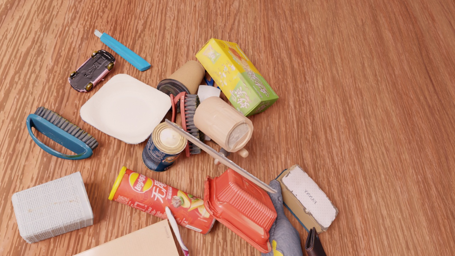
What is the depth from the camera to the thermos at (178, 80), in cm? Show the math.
Edges: (167, 95), (204, 68)
True size across the line of sight ≈ 11.4 cm
Size in pixels = √((204 − 167)² + (95 − 68)²) = 46 px
Focal length ≈ 330 px
Depth = focal length × true size / size in pixels = 330 × 11.4 / 46 = 81.8 cm
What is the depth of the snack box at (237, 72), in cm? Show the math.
Edges: (209, 40), (264, 111)
True size across the line of sight ≈ 24.1 cm
Size in pixels = √((264 − 209)² + (111 − 40)²) = 90 px
Depth = focal length × true size / size in pixels = 330 × 24.1 / 90 = 88.4 cm
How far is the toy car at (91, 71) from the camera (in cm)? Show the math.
Edges: (74, 89), (111, 54)
True size across the line of sight ≈ 12.0 cm
Size in pixels = √((111 − 74)² + (89 − 54)²) = 51 px
Depth = focal length × true size / size in pixels = 330 × 12.0 / 51 = 77.6 cm
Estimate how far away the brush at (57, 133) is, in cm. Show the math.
Edges: (27, 116), (91, 156)
True size across the line of sight ≈ 15.0 cm
Size in pixels = √((91 − 27)² + (156 − 116)²) = 75 px
Depth = focal length × true size / size in pixels = 330 × 15.0 / 75 = 66.0 cm
